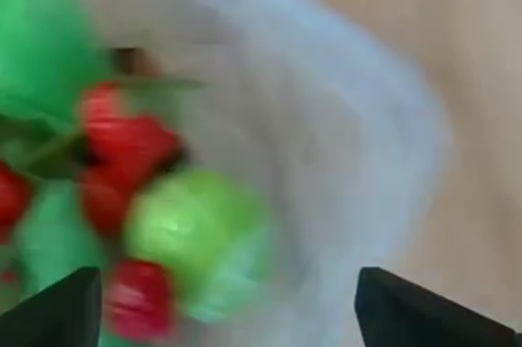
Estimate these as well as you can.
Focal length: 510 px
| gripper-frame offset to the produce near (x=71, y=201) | left by 4.9 centimeters, up by 0.1 centimeters and forward by 5.6 centimeters |
